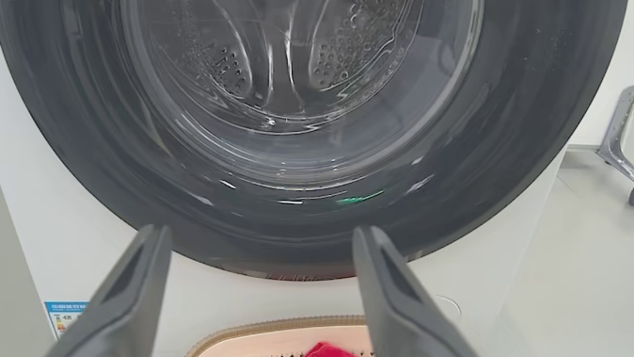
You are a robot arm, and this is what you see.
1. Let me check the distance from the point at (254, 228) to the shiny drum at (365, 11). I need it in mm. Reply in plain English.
The distance of the point at (254, 228) from the shiny drum at (365, 11) is about 231 millimetres.
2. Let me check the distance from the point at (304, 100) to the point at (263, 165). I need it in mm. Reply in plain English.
The distance of the point at (304, 100) from the point at (263, 165) is about 79 millimetres.
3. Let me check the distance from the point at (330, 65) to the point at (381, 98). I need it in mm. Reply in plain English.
The distance of the point at (330, 65) from the point at (381, 98) is about 62 millimetres.
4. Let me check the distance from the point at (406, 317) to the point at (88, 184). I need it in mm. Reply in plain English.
The distance of the point at (406, 317) from the point at (88, 184) is about 402 millimetres.
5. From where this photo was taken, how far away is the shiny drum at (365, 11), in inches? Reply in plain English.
The shiny drum at (365, 11) sits 16.7 inches from the camera.
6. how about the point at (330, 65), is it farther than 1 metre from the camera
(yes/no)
no
